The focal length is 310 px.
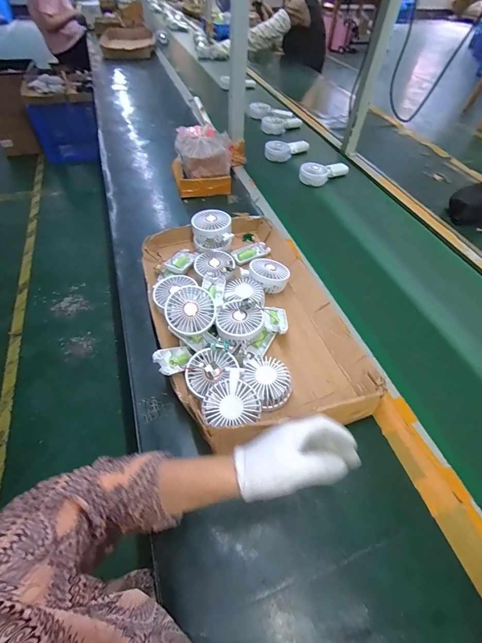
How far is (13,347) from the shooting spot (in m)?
1.328

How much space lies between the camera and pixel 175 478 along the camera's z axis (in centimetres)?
33.6

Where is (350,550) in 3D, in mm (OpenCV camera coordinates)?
(144, 299, 401)

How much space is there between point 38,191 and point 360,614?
261.2 centimetres

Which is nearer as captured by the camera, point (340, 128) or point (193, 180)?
point (193, 180)

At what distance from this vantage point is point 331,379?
1.780ft

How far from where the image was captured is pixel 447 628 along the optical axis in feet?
1.174

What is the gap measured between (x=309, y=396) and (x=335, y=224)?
0.578 meters

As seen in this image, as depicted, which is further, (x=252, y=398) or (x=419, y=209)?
(x=419, y=209)

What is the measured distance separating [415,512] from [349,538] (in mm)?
103

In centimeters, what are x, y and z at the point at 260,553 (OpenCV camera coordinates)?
(2.5, 29.8, 39.5)

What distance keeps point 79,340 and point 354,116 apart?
140.4 cm

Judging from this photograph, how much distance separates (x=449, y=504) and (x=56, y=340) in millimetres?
1500

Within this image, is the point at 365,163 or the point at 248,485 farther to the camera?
the point at 365,163

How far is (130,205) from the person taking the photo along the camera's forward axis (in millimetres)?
892

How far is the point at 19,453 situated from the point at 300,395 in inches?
43.10

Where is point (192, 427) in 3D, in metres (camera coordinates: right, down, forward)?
(-0.078, 0.171, 0.493)

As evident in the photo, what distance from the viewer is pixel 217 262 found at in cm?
67.1

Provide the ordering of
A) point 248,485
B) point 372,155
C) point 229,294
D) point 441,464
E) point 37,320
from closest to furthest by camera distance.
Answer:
1. point 248,485
2. point 441,464
3. point 229,294
4. point 372,155
5. point 37,320

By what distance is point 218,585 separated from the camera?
1.207 ft

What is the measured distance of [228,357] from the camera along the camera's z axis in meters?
0.519

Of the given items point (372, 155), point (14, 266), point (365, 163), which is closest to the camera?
point (365, 163)

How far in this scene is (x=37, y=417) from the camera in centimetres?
115.9
